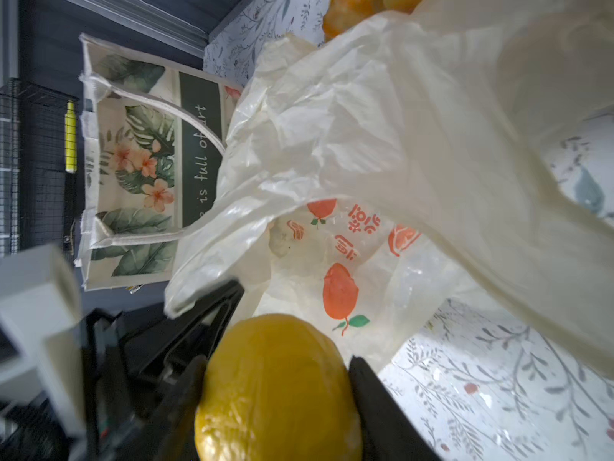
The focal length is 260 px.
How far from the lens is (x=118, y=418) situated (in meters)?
0.129

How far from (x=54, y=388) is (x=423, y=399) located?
28.2 cm

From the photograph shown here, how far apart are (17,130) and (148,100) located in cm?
41.2

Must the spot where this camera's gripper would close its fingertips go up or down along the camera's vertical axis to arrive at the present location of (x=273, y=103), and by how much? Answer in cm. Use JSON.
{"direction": "up", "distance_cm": 12.4}

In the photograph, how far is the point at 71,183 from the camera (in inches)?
17.01

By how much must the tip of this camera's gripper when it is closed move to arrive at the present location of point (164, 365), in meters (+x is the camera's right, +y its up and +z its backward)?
(-0.078, -0.030, -0.058)

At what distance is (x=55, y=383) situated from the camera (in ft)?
0.370

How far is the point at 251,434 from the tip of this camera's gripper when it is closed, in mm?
30

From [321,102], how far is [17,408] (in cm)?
21.5

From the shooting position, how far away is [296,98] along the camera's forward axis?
14.9 centimetres

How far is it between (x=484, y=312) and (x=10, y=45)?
83.3 centimetres

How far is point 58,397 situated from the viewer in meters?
0.118

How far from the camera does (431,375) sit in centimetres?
25.3

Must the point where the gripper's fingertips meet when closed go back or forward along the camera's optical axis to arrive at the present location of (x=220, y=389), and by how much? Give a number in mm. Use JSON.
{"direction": "back", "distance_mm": 22}

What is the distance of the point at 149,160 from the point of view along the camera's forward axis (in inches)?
12.75

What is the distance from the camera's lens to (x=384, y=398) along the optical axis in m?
0.075

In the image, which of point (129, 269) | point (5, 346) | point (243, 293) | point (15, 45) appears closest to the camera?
point (5, 346)

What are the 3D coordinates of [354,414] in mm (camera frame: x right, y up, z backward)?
(13, -49, -77)

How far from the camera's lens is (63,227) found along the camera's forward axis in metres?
0.428

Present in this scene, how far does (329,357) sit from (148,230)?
32.7 centimetres

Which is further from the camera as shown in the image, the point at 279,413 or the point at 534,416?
the point at 534,416

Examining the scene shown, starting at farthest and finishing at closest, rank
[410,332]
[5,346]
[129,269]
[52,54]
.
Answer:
[52,54] → [129,269] → [410,332] → [5,346]

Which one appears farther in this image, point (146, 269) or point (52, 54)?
point (52, 54)

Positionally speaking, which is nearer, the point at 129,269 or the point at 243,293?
the point at 243,293

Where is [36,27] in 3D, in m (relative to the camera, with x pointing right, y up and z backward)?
(-0.547, 0.386, -0.459)

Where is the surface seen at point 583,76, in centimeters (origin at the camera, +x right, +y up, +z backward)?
(17.7, 9.3, -18.5)

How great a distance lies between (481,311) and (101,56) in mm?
469
